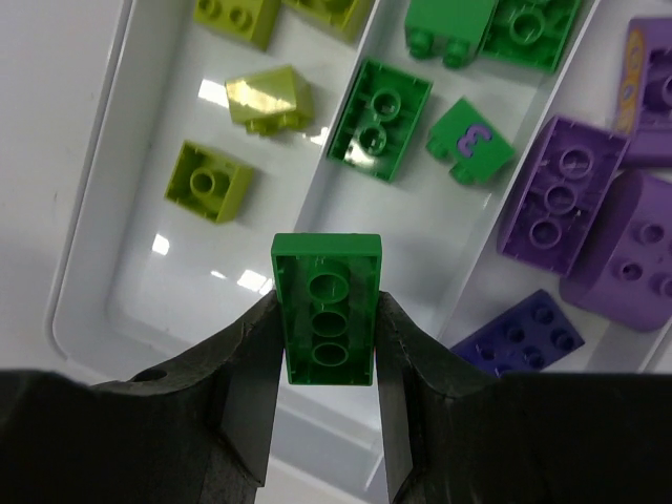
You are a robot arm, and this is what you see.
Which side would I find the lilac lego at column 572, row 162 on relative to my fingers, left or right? right
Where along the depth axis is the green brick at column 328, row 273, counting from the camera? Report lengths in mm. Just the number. 124
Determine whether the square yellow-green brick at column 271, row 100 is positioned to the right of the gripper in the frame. No
